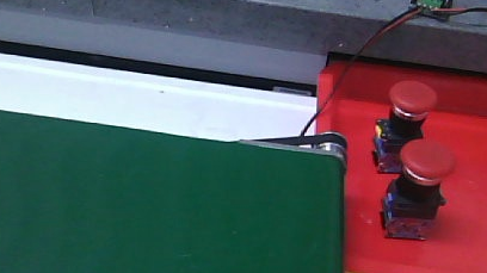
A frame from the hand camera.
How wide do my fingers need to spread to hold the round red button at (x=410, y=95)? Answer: 3.6 cm
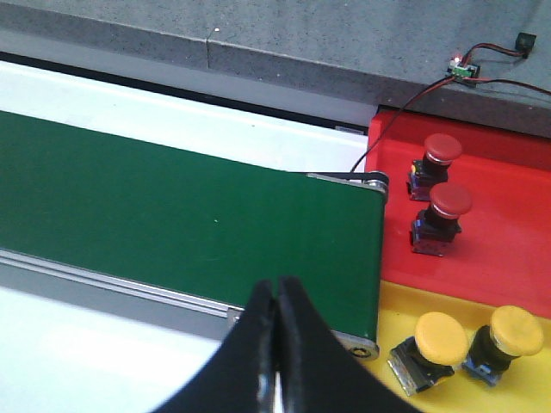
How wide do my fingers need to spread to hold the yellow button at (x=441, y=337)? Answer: 3.7 cm
